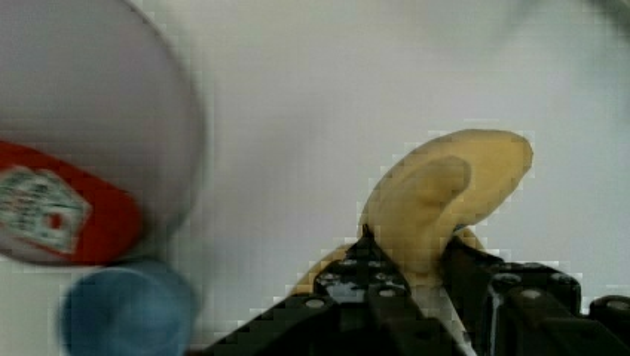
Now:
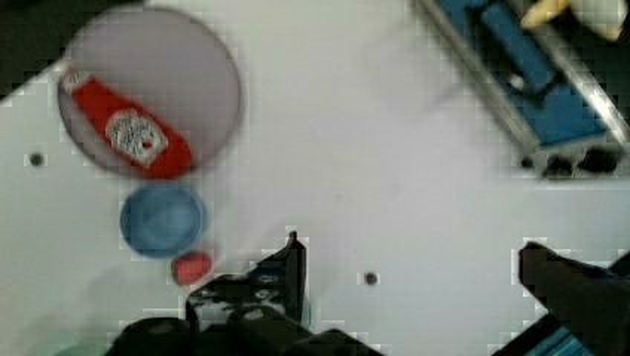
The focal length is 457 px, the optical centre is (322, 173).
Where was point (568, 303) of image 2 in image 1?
on the gripper
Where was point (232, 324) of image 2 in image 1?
on the gripper
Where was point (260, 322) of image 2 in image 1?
on the gripper
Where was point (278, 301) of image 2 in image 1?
on the gripper
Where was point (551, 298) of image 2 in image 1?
on the gripper
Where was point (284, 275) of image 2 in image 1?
on the gripper
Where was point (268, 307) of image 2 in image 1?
on the gripper
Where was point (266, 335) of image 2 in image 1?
on the gripper
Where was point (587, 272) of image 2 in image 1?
on the gripper
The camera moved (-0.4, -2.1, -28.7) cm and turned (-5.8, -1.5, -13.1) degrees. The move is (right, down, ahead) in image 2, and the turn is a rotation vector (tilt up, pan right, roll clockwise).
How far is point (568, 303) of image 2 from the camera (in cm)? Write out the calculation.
Same point in image 1: it moves with the camera, so can't triangulate
Depth by eye ≈ 13.8 cm
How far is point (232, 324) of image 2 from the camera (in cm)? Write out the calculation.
Same point in image 1: it moves with the camera, so can't triangulate
Depth by eye ≈ 10.2 cm
